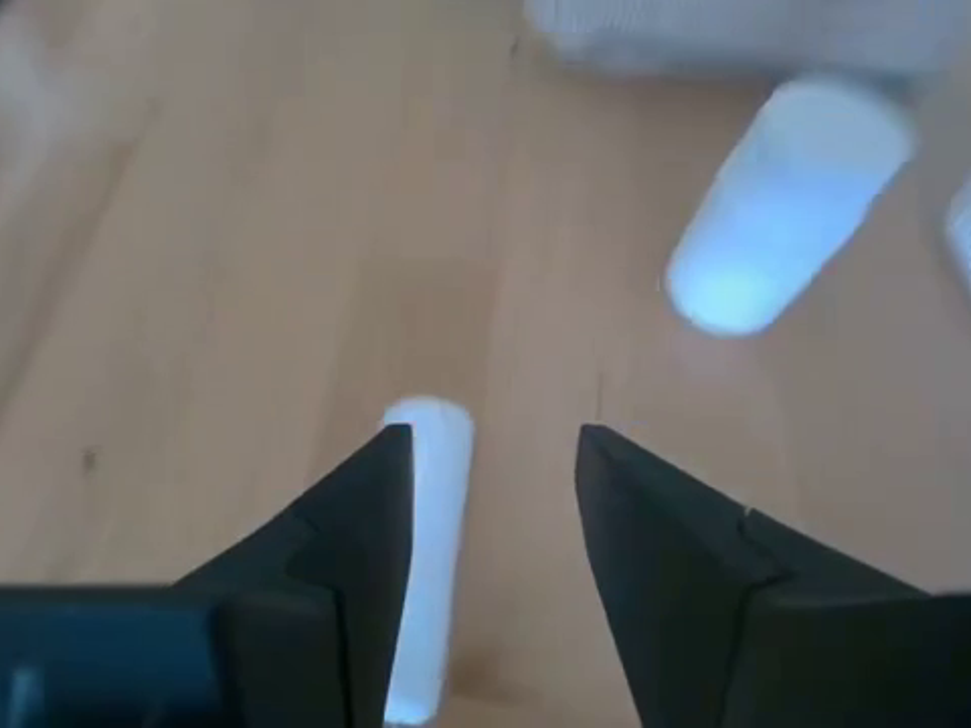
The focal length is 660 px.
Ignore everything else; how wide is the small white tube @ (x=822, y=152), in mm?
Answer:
38
